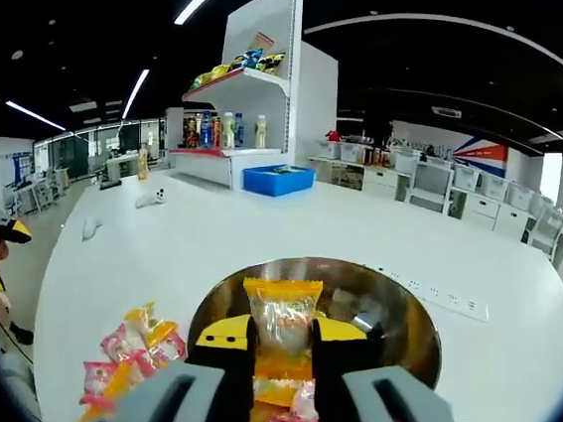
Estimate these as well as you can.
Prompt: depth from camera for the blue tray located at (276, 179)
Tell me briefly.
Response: About 774 mm.

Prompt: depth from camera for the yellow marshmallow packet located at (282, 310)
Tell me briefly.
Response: About 103 mm.

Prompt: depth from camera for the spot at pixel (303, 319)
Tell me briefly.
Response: About 100 mm.

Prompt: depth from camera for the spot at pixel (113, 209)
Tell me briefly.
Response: About 616 mm.

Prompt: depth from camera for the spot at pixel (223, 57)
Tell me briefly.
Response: About 1227 mm.

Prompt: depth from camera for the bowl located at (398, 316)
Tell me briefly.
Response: About 152 mm.

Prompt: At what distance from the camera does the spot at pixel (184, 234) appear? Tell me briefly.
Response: Its depth is about 466 mm.

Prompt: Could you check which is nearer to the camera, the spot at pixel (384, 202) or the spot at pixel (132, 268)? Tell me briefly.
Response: Going with the spot at pixel (132, 268).

